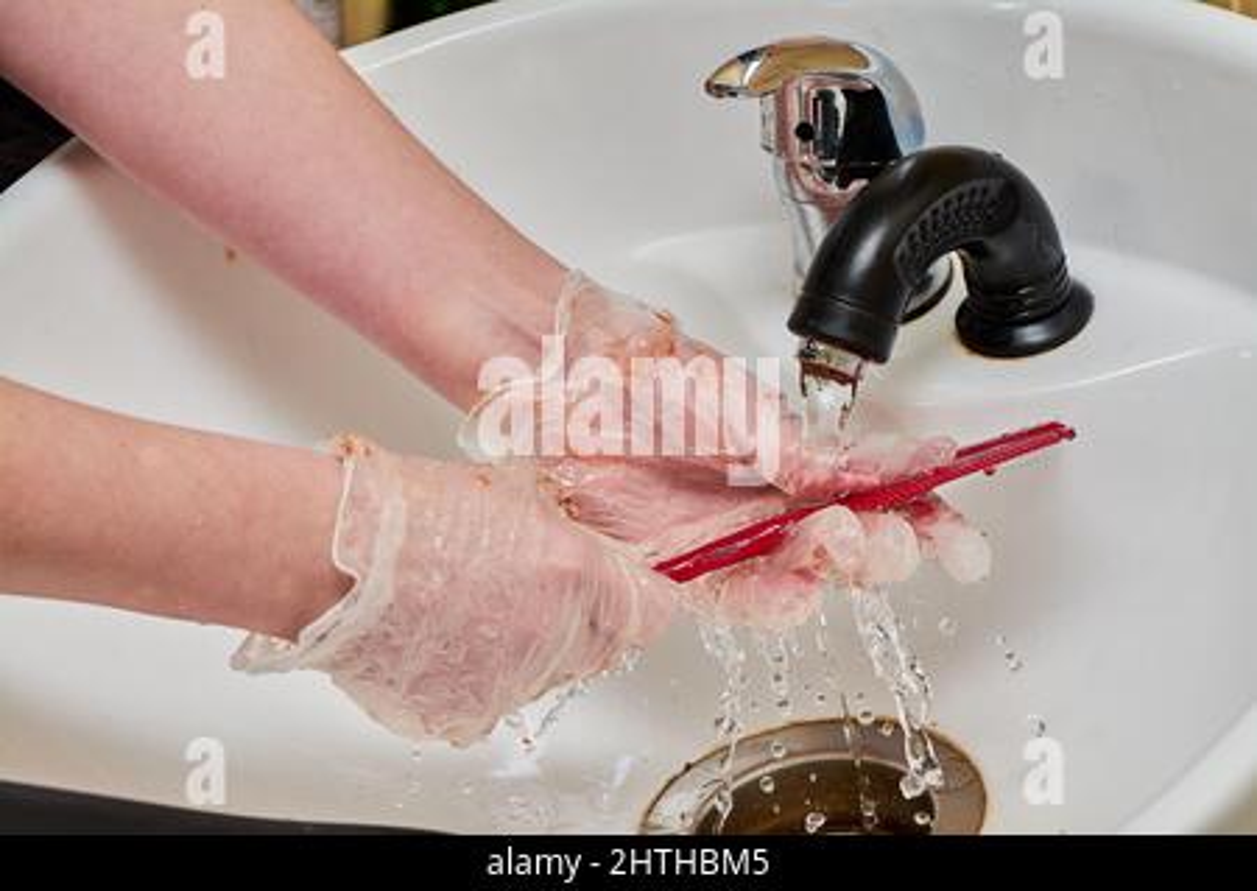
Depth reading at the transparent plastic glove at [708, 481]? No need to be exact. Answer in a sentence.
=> The distance from the camera to the transparent plastic glove at [708, 481] is 1.3 m.
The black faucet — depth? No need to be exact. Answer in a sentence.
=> From where the picture was taken, the black faucet is about 1.2 m away.
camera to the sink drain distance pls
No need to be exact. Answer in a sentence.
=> The estimated depth of the sink drain from the camera is 1.3 m.
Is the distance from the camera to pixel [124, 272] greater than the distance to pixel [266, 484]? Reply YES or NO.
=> YES
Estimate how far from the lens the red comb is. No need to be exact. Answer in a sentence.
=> The red comb appears at a camera distance of 1.2 m.
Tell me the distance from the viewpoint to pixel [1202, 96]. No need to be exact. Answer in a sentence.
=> From the viewpoint of this photo, pixel [1202, 96] is 1.3 m away.
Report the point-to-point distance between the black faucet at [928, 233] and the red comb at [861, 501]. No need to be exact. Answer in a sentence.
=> The Euclidean distance from the black faucet at [928, 233] to the red comb at [861, 501] measures 0.1 m.
